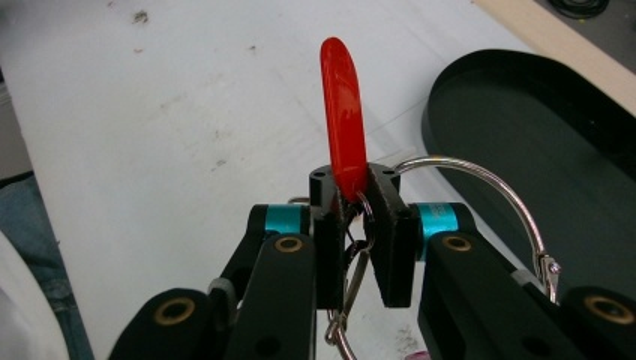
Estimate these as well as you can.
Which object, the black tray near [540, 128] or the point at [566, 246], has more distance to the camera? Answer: black tray near [540, 128]
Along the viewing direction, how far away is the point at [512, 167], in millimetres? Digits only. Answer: 300
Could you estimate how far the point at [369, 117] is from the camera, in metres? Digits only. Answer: 0.330
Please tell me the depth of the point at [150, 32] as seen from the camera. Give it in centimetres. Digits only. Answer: 39.2
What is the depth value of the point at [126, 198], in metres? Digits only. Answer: 0.310
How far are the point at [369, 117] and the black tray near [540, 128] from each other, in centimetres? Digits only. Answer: 16.5
